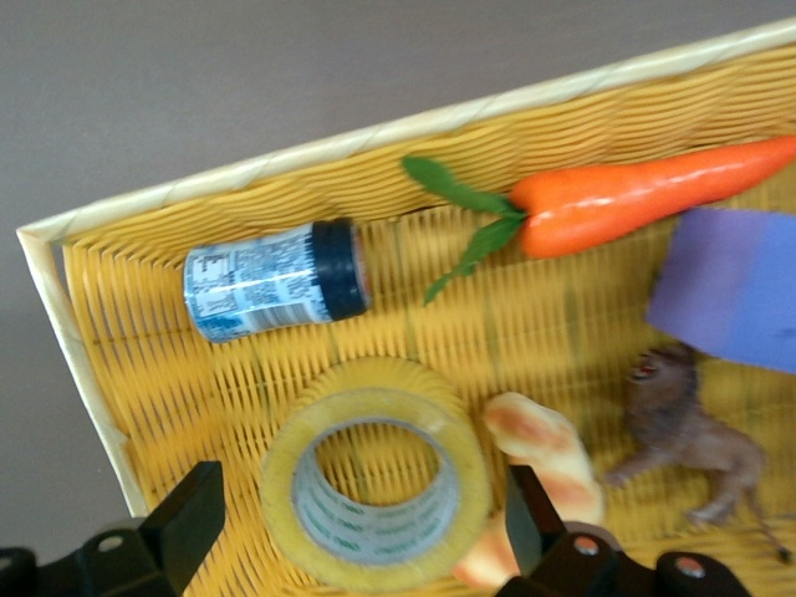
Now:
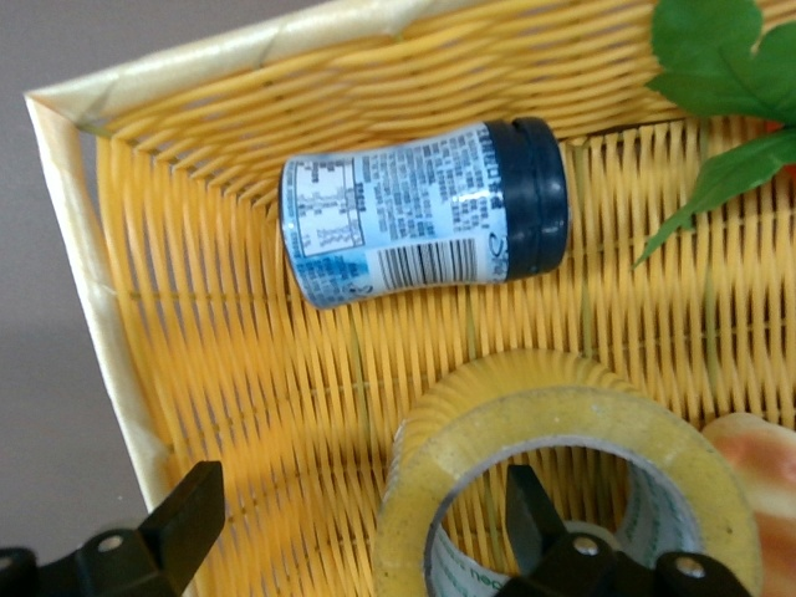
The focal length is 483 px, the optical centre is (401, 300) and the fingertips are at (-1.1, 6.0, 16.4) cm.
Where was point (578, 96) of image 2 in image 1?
[380, 199]
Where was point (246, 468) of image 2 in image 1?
[183, 444]
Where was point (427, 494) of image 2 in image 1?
[289, 455]
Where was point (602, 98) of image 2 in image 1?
[397, 199]
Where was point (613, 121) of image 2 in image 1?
[412, 207]
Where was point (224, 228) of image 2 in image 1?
[155, 288]
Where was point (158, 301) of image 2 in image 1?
[112, 343]
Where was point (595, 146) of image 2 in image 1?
[404, 221]
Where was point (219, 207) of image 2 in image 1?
[150, 275]
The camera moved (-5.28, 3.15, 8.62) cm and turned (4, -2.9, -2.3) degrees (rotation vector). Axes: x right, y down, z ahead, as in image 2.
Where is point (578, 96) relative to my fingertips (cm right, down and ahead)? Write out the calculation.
In image 1: (380, 199)
Lens distortion: small
With the camera's turn undone = (380, 199) rotated by (-4, 2.9, 2.3) degrees = (408, 234)
Shift in x = 408 − 578 = -170 px
Pixels from centre = 408 − 401 = 7 px
Depth = (focal length × move right − pixels from centre × move ahead) / shift = (483 × (-5.28) − 7 × 8.62) / (-170) = (-2550.24 − 60.34) / (-170) = -2610.58 / (-170) = 15.4 cm
Right of the camera = (x − centre x) × depth / focal length = (578 − 401) × 15.4 / 483 = 5.6 cm
Down from the camera = (y − centre y) × depth / focal length = (96 − 300) × 15.4 / 483 = -6.5 cm
From the fingertips = (right, down, depth) − fingertips = (5.6, -6.5, 15.4) − (-1.1, 6.0, 16.4) = (6.7, -12.5, -1.0) cm
Between the fingers? no
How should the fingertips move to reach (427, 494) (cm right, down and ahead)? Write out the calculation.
In image 1: (289, 455)
Lens distortion: small
With the camera's turn undone = (289, 455) rotated by (-4, 2.9, 2.3) degrees = (305, 487)
Shift in x = 305 − 427 = -122 px
Pixels from centre = 305 − 401 = -96 px
Depth = (focal length × move right − pixels from centre × move ahead) / shift = (483 × (-5.28) − (-96) × 8.62) / (-122) = (-2550.24 − (-827.52)) / (-122) = -1722.72 / (-122) = 14.1 cm
Right of the camera = (x − centre x) × depth / focal length = (427 − 401) × 14.1 / 483 = 0.8 cm
Down from the camera = (y − centre y) × depth / focal length = (494 − 300) × 14.1 / 483 = 5.7 cm
From the fingertips = (right, down, depth) − fingertips = (0.8, 5.7, 14.1) − (-1.1, 6.0, 16.4) = (1.9, -0.3, -2.3) cm
Between the fingers? yes
